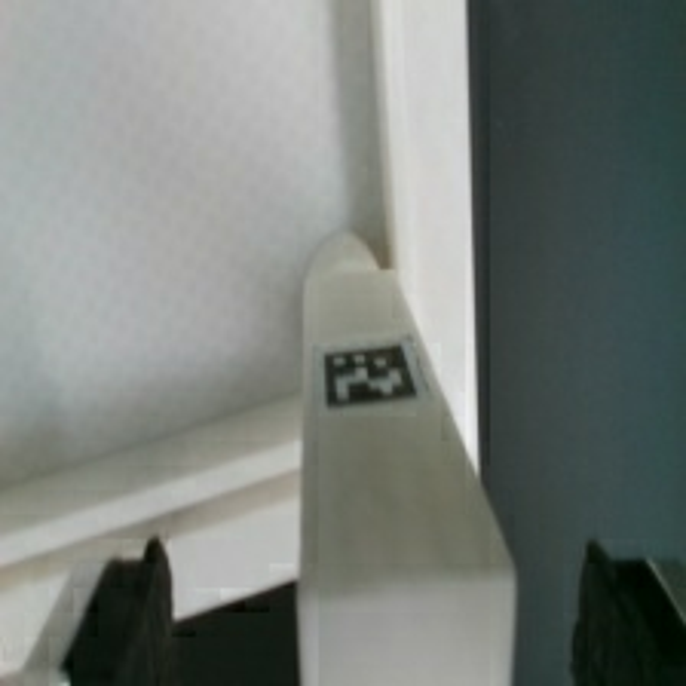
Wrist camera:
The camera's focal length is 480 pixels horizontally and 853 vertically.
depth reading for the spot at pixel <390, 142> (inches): 6
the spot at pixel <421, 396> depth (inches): 4
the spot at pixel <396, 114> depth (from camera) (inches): 6
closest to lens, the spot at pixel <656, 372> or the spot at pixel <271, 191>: spot at pixel <271, 191>
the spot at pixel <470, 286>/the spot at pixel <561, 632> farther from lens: spot at pixel <561, 632>
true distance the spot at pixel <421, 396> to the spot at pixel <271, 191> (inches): 4
